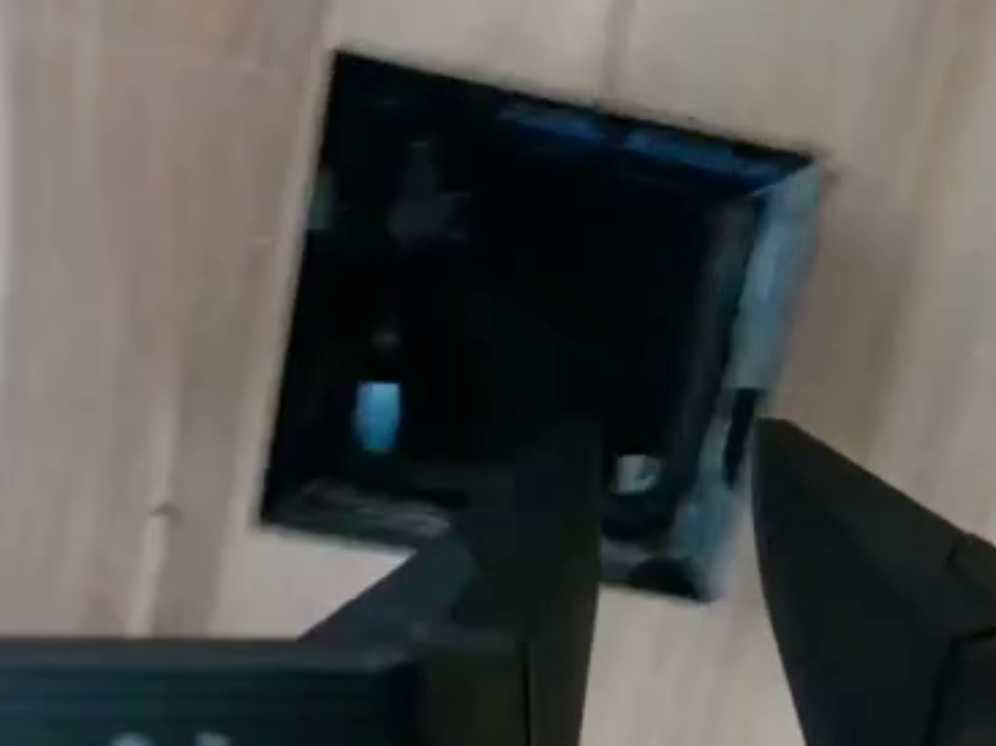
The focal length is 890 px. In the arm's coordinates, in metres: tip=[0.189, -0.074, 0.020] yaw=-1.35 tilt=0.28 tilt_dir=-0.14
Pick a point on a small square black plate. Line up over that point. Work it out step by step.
Small square black plate: pixel (521, 333)
Spot straight below the gripper: (665, 435)
Gap right in the image ≈ -0.020 m
Gap up in the image ≈ 0.015 m
Image right, in the arm's axes = (cos(yaw), sin(yaw)) = (cos(-1.35), sin(-1.35)) = (0.219, -0.976)
Image up, in the arm's axes = (-sin(yaw), cos(yaw)) = (0.976, 0.219)
Move = gap right * image right + gap up * image up = -0.020 * (0.219, -0.976) + 0.015 * (0.976, 0.219) = (0.010, 0.023) m
Target = tip + move = (0.189, -0.074) + (0.010, 0.023) = (0.199, -0.051) m
Length of the move = sqrt(0.010^2 + 0.023^2) = 0.025 m
Lined up already (within 0.02 m)? 0.025 >= 0.02, so no
